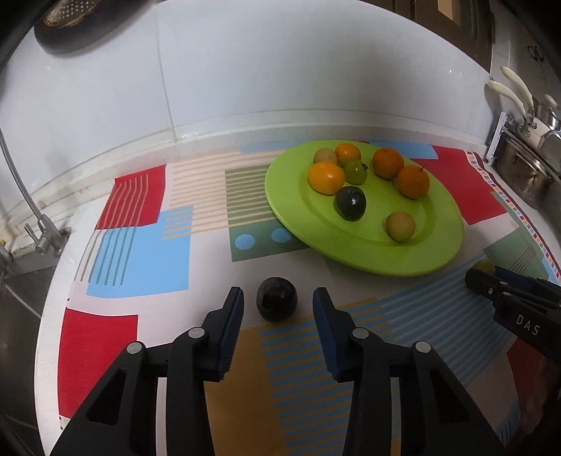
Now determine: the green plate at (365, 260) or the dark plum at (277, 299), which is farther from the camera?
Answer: green plate
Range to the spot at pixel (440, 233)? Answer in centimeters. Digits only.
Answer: 16.2
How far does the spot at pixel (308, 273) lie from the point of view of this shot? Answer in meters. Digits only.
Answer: 0.155
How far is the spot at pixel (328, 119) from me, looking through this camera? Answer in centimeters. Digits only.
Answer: 26.4
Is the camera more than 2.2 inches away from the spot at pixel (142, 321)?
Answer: yes
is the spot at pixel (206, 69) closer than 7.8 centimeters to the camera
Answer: no
